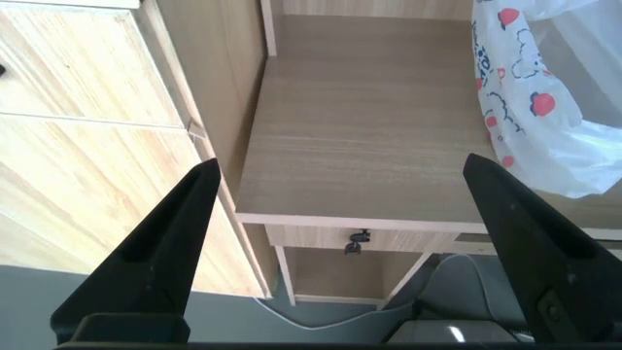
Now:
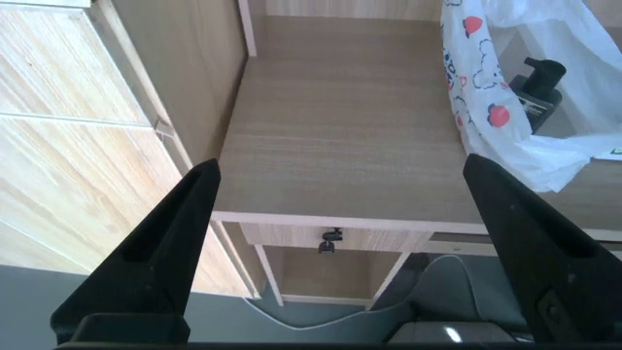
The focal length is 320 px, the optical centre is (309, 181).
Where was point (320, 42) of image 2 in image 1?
[339, 41]
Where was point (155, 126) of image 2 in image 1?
[188, 128]
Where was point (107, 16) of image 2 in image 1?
[151, 17]
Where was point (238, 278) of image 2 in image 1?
[253, 278]
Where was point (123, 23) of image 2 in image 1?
[166, 24]
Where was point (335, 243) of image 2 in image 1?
[362, 244]
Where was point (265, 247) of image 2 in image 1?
[285, 248]
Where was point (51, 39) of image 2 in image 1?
[92, 41]
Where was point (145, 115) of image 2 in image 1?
[179, 117]
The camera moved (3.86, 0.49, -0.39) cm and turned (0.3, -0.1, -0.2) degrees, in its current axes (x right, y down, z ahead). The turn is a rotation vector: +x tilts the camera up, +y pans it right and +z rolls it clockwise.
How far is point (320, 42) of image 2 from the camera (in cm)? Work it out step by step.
Same point in image 1: (339, 41)
Lens distortion: small
With the camera's turn undone = (339, 41) rotated by (-0.3, 0.1, 0.2) degrees = (340, 43)
Shift in x = 340 - 320 = 20 px
Pixels from centre = 340 - 309 = 31 px
Depth = (focal length · move right - pixels from centre · move ahead) / shift = (320 · 3.86 - 31 · (-0.39)) / 20 = (1235.2 - (-12.09)) / 20 = 1247.29 / 20 = 62.4 cm
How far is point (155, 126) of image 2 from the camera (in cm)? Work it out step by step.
Same point in image 1: (188, 128)
Lens distortion: small
With the camera's turn undone = (188, 128) rotated by (-0.3, 0.1, 0.2) degrees = (189, 129)
Shift in x = 189 - 155 = 34 px
Pixels from centre = 189 - 309 = -120 px
Depth = (focal length · move right - pixels from centre · move ahead) / shift = (320 · 3.86 - (-120) · (-0.39)) / 34 = (1235.2 - 46.8) / 34 = 1188.4 / 34 = 35.0 cm
